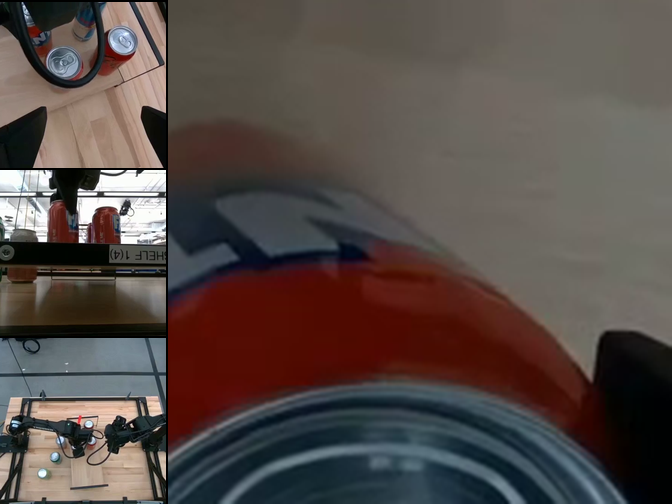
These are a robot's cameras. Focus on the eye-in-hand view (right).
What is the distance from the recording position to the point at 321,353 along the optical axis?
0.271ft

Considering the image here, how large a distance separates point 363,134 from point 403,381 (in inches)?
4.81

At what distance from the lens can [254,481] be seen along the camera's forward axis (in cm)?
7.9

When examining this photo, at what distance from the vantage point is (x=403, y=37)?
0.644 ft

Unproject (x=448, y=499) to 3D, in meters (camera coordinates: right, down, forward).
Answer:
(0.002, 0.020, 0.084)

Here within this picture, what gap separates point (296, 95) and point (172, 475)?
12.7 centimetres

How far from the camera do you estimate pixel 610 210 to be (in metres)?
0.22

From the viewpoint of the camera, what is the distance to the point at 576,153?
21.2cm

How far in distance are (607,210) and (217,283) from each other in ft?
0.46

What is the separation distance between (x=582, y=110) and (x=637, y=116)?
1.2 cm

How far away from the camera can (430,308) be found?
0.299 feet

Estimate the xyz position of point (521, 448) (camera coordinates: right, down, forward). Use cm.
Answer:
(0.8, 1.6, 8.4)

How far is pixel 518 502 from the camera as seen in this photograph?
0.281 ft

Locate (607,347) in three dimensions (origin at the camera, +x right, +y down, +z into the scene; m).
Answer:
(0.019, 0.010, 0.111)

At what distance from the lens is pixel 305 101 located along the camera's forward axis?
0.636 feet

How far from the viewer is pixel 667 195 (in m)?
0.22

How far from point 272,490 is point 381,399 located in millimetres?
12
